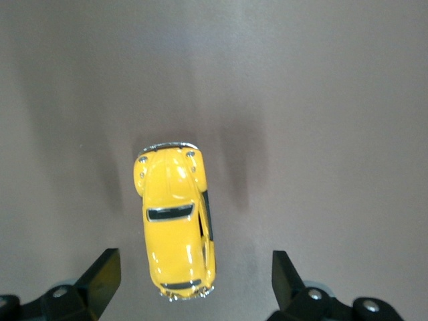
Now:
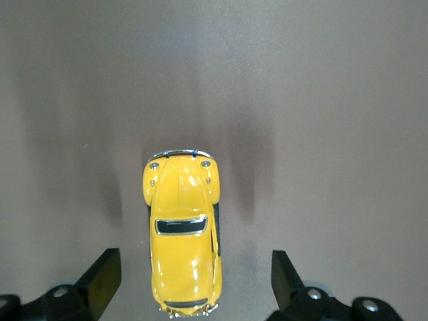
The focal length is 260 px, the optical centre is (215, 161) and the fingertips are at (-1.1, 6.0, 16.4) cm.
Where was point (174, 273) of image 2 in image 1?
[167, 257]
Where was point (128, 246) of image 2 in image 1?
[127, 237]
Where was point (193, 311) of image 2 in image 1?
[191, 293]
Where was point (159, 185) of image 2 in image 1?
[148, 177]
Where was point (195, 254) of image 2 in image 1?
[184, 237]
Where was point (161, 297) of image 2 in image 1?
[158, 281]
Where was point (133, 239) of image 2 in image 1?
[132, 230]
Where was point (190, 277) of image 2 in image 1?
[182, 259]
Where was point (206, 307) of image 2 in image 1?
[203, 290]
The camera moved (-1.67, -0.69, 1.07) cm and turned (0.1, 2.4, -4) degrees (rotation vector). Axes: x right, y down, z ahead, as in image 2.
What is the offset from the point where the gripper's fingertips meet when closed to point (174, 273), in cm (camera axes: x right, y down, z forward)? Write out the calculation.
Same point in image 1: (167, 257)
Lens distortion: small
Without the rotation = (167, 257) rotated by (-0.1, -2.4, 4) degrees = (149, 254)
Shift in x = 149 - 174 = -25 px
Pixels from centre = 149 - 215 = -66 px
Depth = (focal length * move right - pixels from centre * move ahead) / shift = (260 * (-1.67) - (-66) * 1.07) / (-25) = (-434.2 - (-70.62)) / (-25) = -363.58 / (-25) = 14.5 cm
Right of the camera = (x - centre x) * depth / focal length = (174 - 215) * 14.5 / 260 = -2.3 cm
Down from the camera = (y - centre y) * depth / focal length = (273 - 161) * 14.5 / 260 = 6.2 cm
From the fingertips = (right, down, depth) - fingertips = (-2.3, 6.2, 14.5) - (-1.1, 6.0, 16.4) = (-1.2, 0.2, -1.9) cm
Between the fingers? yes
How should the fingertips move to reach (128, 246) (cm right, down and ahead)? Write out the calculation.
Same point in image 1: (127, 237)
Lens distortion: small
Without the rotation = (127, 237) rotated by (-0.1, -2.4, 4) degrees = (109, 232)
Shift in x = 109 - 128 = -19 px
Pixels from centre = 109 - 215 = -106 px
Depth = (focal length * move right - pixels from centre * move ahead) / shift = (260 * (-1.67) - (-106) * 1.07) / (-19) = (-434.2 - (-113.42)) / (-19) = -320.78 / (-19) = 16.9 cm
Right of the camera = (x - centre x) * depth / focal length = (128 - 215) * 16.9 / 260 = -5.7 cm
Down from the camera = (y - centre y) * depth / focal length = (246 - 161) * 16.9 / 260 = 5.5 cm
From the fingertips = (right, down, depth) - fingertips = (-5.7, 5.5, 16.9) - (-1.1, 6.0, 16.4) = (-4.6, -0.5, 0.5) cm
Between the fingers? maybe
